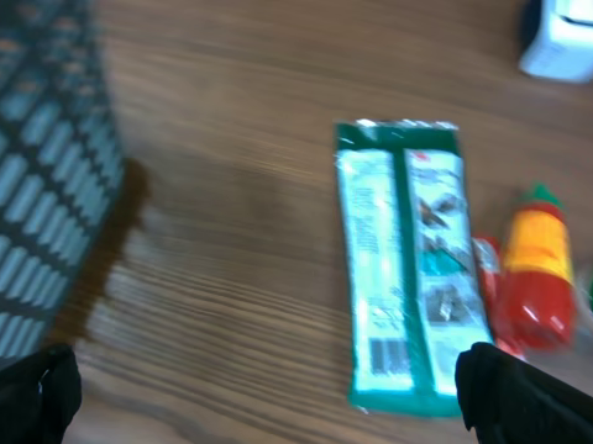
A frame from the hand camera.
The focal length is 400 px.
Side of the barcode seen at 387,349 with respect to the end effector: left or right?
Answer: Right
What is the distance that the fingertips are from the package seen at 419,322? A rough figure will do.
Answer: Approximately 30cm
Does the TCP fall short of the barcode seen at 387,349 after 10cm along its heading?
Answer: Yes
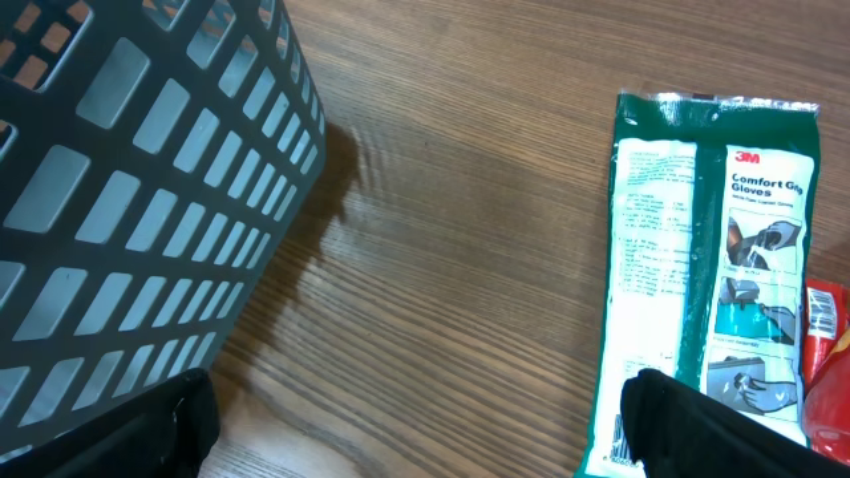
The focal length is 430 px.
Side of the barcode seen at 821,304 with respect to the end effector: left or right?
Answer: Right
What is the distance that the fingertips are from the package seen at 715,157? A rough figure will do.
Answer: Approximately 31cm
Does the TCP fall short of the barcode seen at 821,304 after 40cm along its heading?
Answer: No
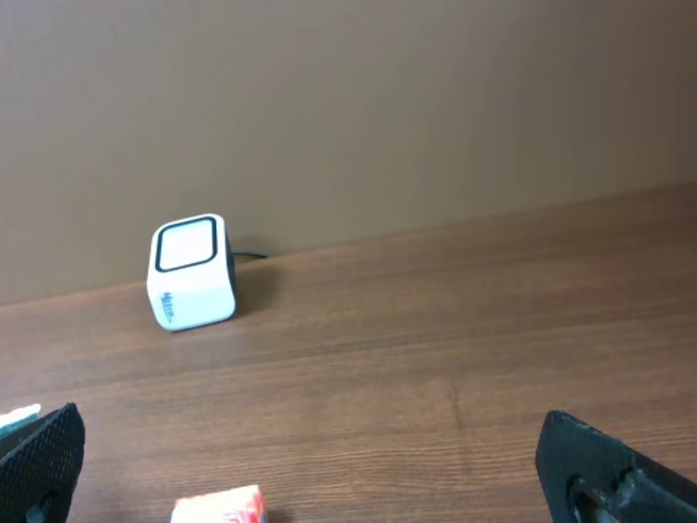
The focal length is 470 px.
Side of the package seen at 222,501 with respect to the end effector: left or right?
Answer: Left
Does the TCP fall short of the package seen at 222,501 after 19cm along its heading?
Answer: No
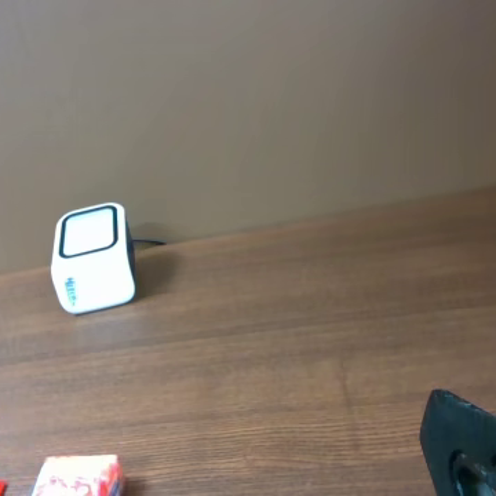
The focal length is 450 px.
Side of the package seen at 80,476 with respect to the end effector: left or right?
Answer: Left
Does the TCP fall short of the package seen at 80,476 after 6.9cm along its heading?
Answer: Yes
